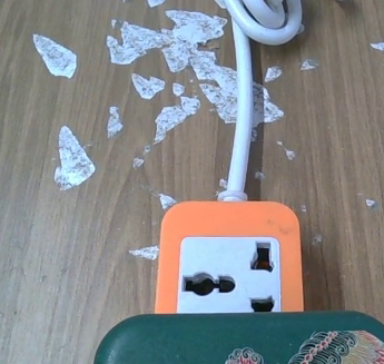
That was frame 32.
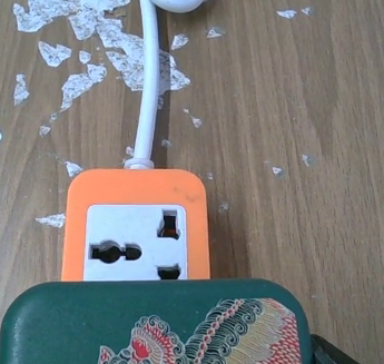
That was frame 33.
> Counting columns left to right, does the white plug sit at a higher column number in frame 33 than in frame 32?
no
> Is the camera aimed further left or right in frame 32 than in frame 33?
left
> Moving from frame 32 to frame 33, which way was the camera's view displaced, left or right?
right
